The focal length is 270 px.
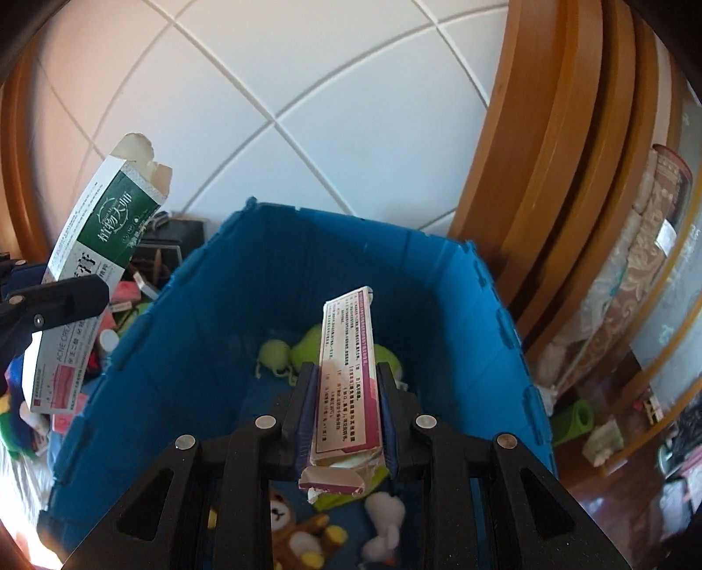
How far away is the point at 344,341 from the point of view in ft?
0.397

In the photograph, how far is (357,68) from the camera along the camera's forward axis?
371mm

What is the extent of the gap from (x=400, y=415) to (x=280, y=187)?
580mm

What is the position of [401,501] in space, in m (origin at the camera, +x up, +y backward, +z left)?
(-0.301, -0.310, -0.087)

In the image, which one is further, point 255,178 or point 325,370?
point 255,178

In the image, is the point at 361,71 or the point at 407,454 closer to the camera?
the point at 407,454

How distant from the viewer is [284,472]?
0.209 feet

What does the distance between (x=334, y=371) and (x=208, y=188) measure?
64.2 cm

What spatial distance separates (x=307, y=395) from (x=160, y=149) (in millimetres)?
737

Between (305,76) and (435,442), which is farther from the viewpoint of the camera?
(305,76)

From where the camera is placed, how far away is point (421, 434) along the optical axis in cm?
7.1

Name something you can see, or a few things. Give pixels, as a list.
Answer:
- white plush (386, 522)
- brown bear plush (299, 531)
- blue crate (483, 333)

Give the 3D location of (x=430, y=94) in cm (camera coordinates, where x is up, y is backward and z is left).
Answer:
(38.8, -38.6, -16.8)

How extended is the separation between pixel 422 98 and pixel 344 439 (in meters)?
0.552

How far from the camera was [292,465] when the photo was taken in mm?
64

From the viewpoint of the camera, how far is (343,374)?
0.106 m

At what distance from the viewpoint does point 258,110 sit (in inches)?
17.46

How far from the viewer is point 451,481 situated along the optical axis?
51mm
